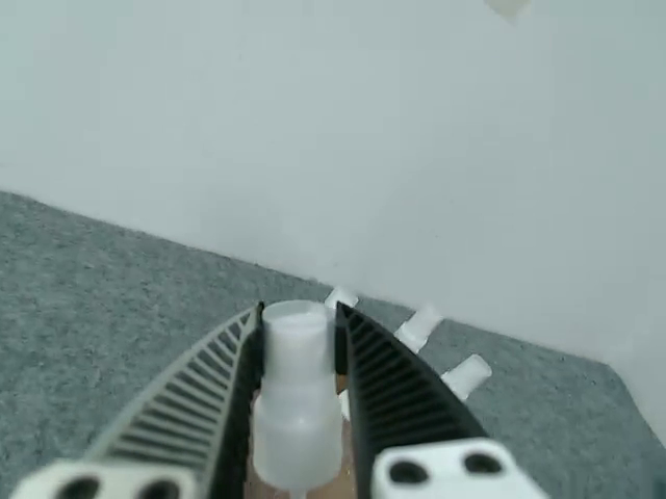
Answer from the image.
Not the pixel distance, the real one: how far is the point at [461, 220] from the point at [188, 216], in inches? Approx. 11.6 inches.
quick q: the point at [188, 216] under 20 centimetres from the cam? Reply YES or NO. NO.
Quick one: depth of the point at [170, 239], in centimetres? Approx. 48.4 centimetres.
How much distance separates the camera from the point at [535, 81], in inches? Approx. 16.8 inches.
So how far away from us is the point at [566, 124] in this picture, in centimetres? Approx. 45.2 centimetres.
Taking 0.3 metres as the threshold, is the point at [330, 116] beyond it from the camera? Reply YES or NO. YES.
